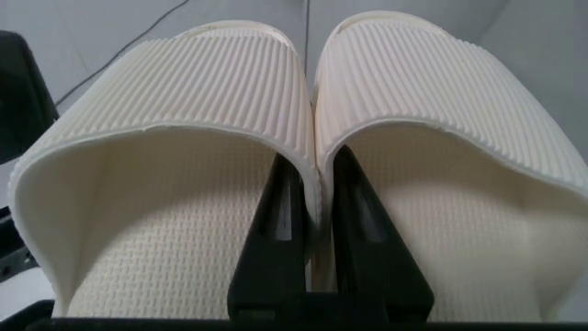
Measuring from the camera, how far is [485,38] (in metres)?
0.416

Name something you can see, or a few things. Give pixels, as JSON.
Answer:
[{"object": "white slippers", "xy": [184, 138]}]

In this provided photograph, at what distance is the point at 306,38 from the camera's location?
40.6 cm
